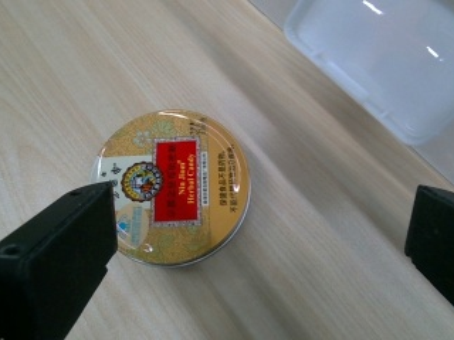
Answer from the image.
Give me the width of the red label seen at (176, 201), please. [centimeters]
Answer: 1.5 cm
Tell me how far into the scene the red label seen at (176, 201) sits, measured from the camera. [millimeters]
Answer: Roughly 130 mm from the viewpoint.
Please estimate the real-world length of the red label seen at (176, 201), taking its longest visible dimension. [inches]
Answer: Maybe 1.4 in.
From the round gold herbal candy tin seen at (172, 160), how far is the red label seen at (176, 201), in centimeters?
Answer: Straight line: 1.9 cm.
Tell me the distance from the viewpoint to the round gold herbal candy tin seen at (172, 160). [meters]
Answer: Depth: 0.136 m.
